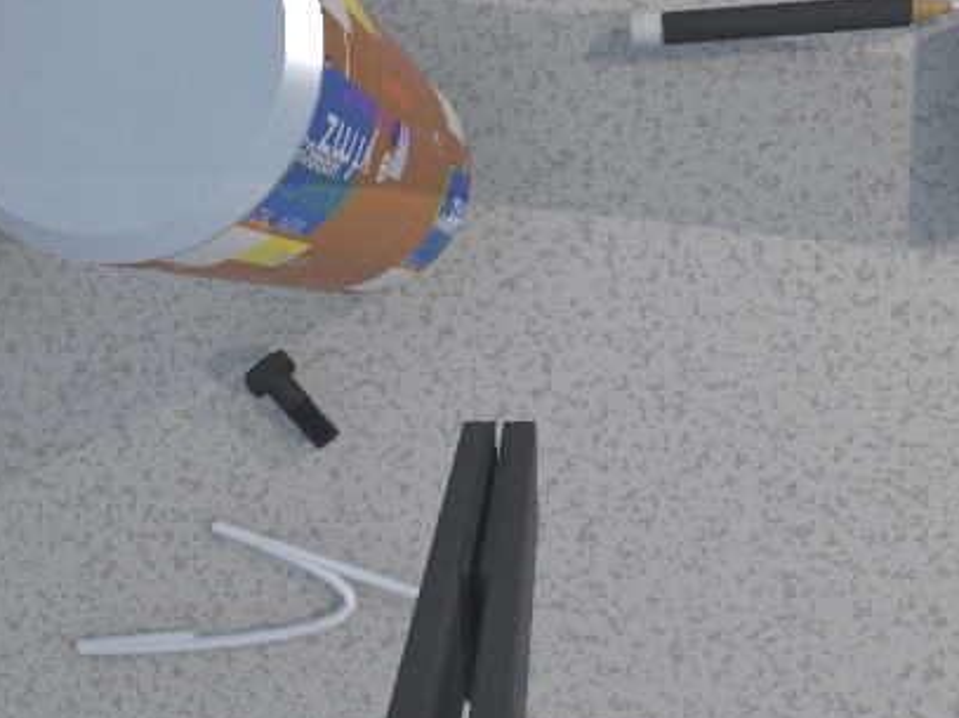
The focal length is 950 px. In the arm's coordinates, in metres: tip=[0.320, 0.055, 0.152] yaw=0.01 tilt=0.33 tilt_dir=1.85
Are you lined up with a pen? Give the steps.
Pen: pixel (783, 20)
Going straight down, the gripper lands at: (577, 406)
Error right in the picture ≈ 0.055 m
Error up in the picture ≈ 0.101 m
Picture right, in the arm's axes = (cos(yaw), sin(yaw)) = (cos(0.01), sin(0.01)) = (1.000, 0.010)
Picture up, in the arm's axes = (-sin(yaw), cos(yaw)) = (-0.010, 1.000)
Move = error right * picture right + error up * picture up = 0.055 * (1.000, 0.010) + 0.101 * (-0.010, 1.000) = (0.054, 0.102) m
New position = tip + move = (0.320, 0.055) + (0.054, 0.102) = (0.374, 0.157) m
Length of the move = sqrt(0.054^2 + 0.102^2) = 0.115 m
Lined up (within 0.02 m)? 0.115 >= 0.02, so no
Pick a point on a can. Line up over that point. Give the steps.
Can: pixel (175, 81)
Going straight down, the gripper lands at: (577, 406)
Error right in the picture ≈ -0.048 m
Error up in the picture ≈ 0.057 m
Picture right, in the arm's axes = (cos(yaw), sin(yaw)) = (cos(0.01), sin(0.01)) = (1.000, 0.010)
Picture up, in the arm's axes = (-sin(yaw), cos(yaw)) = (-0.010, 1.000)
Move = error right * picture right + error up * picture up = -0.048 * (1.000, 0.010) + 0.057 * (-0.010, 1.000) = (-0.049, 0.057) m
New position = tip + move = (0.320, 0.055) + (-0.049, 0.057) = (0.271, 0.112) m
Length of the move = sqrt((-0.049)^2 + 0.057^2) = 0.075 m
Lined up to begin with (within 0.02 m)? 0.075 >= 0.02, so no
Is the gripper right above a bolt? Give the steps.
Bolt: pixel (290, 396)
Going straight down, the gripper lands at: (577, 406)
Error right in the picture ≈ -0.075 m
Error up in the picture ≈ 0.004 m
Picture right, in the arm's axes = (cos(yaw), sin(yaw)) = (cos(0.01), sin(0.01)) = (1.000, 0.010)
Picture up, in the arm's axes = (-sin(yaw), cos(yaw)) = (-0.010, 1.000)
Move = error right * picture right + error up * picture up = -0.075 * (1.000, 0.010) + 0.004 * (-0.010, 1.000) = (-0.075, 0.003) m
New position = tip + move = (0.320, 0.055) + (-0.075, 0.003) = (0.245, 0.058) m
Length of the move = sqrt((-0.075)^2 + 0.003^2) = 0.075 m
Lined up (within 0.02 m)? 0.075 >= 0.02, so no
